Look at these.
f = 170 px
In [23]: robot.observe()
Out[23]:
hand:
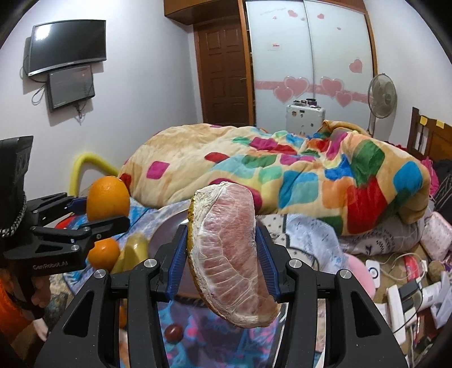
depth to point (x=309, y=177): 49.7 cm
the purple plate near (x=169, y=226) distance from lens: 30.5 cm
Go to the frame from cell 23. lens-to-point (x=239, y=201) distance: 12.3 cm
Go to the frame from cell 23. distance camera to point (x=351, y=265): 32.5 cm
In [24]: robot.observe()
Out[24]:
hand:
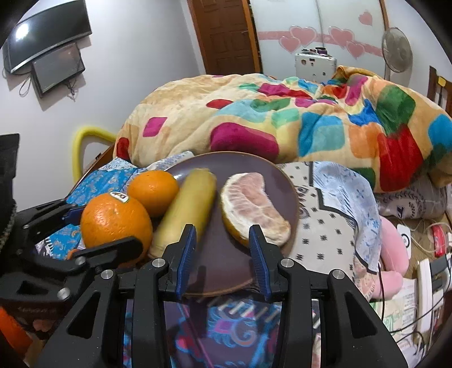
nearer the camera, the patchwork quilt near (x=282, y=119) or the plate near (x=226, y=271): the plate
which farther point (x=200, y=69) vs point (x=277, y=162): point (x=200, y=69)
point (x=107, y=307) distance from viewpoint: 4.5 cm
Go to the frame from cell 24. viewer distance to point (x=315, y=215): 16.3 cm
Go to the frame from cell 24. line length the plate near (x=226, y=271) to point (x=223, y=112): 37.4 cm
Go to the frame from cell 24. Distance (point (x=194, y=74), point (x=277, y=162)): 256.4 cm
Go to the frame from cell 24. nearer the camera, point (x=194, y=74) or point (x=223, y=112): point (x=223, y=112)
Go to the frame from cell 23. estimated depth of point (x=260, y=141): 91.1 cm
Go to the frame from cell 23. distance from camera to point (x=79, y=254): 8.9 cm
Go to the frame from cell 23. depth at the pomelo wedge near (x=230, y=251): 10.0 cm
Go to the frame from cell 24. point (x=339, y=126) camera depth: 33.8 cm
